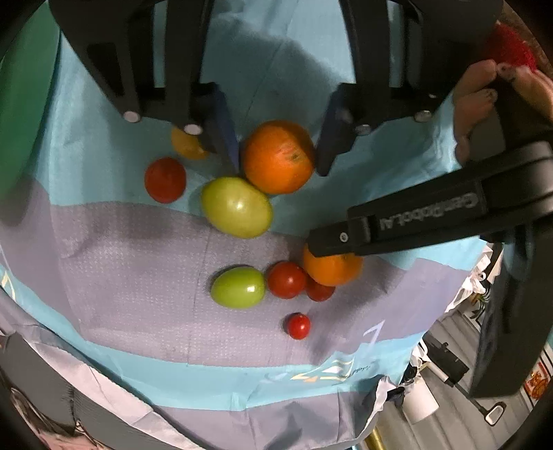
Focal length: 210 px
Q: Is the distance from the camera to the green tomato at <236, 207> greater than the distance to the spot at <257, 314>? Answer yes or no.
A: No
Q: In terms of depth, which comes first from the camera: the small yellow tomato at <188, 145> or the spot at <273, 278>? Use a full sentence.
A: The nearer to the camera, of the small yellow tomato at <188, 145> and the spot at <273, 278>, is the small yellow tomato at <188, 145>.
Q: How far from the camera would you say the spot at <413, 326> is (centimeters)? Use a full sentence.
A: Measured from the camera, the spot at <413, 326> is 31.1 cm away.
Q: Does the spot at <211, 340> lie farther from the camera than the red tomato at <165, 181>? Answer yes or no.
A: Yes
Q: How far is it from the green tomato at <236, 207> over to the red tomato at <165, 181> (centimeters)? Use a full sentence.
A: Between the green tomato at <236, 207> and the red tomato at <165, 181>, the distance is 4.4 cm.
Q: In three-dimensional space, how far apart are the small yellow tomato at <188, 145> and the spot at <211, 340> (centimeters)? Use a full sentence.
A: As the crow flies, the small yellow tomato at <188, 145> to the spot at <211, 340> is 18.3 cm.
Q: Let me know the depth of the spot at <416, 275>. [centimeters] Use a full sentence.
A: The range from the camera to the spot at <416, 275> is 23.1 cm.
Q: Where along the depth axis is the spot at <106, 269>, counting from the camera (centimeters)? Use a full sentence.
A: The depth of the spot at <106, 269> is 12.7 cm.
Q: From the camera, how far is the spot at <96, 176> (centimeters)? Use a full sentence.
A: The estimated depth of the spot at <96, 176> from the camera is 9.7 cm.
